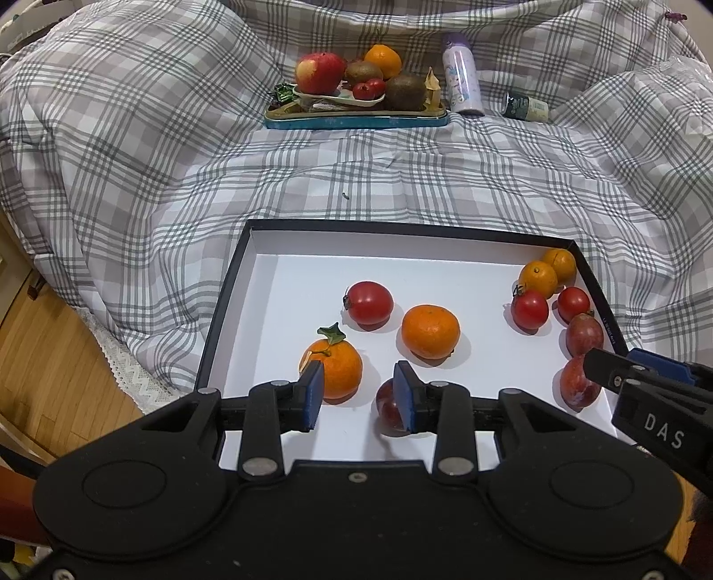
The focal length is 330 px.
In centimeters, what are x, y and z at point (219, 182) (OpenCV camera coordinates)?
(-18.1, -14.0, 38.7)

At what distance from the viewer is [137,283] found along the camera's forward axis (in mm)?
355

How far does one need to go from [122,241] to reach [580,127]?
0.810 meters

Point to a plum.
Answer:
(387, 405)

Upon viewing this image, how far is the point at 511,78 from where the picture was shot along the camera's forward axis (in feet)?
1.731

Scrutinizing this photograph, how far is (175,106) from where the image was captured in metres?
0.367

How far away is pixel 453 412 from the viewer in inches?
3.26

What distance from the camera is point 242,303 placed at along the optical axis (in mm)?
269

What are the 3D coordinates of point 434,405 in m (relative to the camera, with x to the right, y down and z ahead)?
(0.024, 0.036, 0.099)

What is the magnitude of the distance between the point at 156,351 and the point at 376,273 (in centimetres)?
24.2

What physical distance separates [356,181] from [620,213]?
15.44 inches

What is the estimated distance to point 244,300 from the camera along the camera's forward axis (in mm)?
274

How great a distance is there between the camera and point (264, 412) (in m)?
0.082

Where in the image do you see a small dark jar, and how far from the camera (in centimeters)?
[525, 106], 52.9 centimeters

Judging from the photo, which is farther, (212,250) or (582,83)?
(582,83)

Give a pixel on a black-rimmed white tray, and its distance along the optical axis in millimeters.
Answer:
(249, 285), 286 millimeters

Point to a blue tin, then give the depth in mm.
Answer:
(356, 118), 465 mm

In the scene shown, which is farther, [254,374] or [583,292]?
[583,292]

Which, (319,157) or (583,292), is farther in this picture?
(319,157)

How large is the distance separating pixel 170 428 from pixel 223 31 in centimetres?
65.8

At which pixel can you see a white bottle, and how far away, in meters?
[461,75], 0.500 meters

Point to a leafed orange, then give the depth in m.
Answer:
(337,368), 0.202 m

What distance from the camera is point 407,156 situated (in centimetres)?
40.4
